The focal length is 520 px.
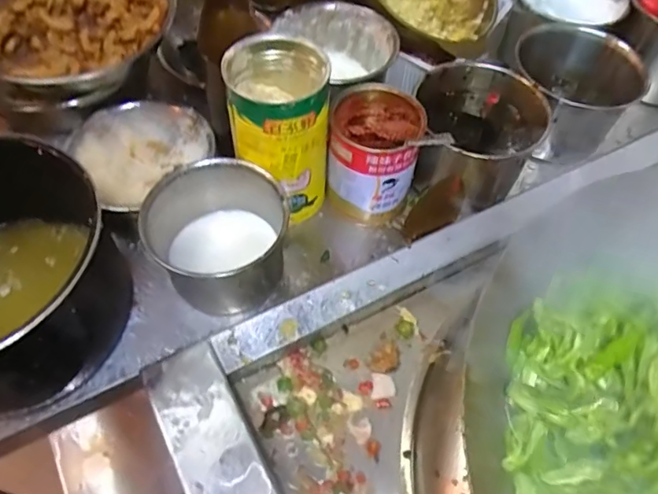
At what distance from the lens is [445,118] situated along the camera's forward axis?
0.610 m

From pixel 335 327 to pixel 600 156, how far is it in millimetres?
422

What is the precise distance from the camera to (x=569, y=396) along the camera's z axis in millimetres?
430

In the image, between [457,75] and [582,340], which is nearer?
[582,340]

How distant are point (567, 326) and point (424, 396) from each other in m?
0.162

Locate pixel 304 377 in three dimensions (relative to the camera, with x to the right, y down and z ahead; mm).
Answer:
(-26, 138, 546)

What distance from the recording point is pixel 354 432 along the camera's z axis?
0.516m

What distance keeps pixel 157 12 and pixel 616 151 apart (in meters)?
0.607

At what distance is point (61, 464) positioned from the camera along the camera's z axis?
102.5 centimetres

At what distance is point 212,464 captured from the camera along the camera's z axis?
1.485ft

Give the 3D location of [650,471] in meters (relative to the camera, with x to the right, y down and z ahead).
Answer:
(0.242, 0.169, 0.389)

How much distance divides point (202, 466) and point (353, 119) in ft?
1.239

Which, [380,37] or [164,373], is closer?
[164,373]

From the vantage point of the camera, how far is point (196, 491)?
0.437 m

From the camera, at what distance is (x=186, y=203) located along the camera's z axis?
21.56 inches

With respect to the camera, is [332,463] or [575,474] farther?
[332,463]

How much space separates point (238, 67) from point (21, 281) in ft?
1.057

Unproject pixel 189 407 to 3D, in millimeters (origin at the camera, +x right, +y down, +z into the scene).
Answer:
(-130, 149, 480)

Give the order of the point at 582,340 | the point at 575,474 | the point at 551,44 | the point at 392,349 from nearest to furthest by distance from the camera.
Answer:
the point at 575,474 < the point at 582,340 < the point at 392,349 < the point at 551,44

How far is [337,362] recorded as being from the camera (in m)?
0.559

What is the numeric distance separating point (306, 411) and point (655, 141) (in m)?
0.582

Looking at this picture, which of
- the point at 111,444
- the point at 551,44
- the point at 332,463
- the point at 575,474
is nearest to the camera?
the point at 575,474

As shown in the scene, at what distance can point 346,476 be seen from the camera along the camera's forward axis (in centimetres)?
49.4
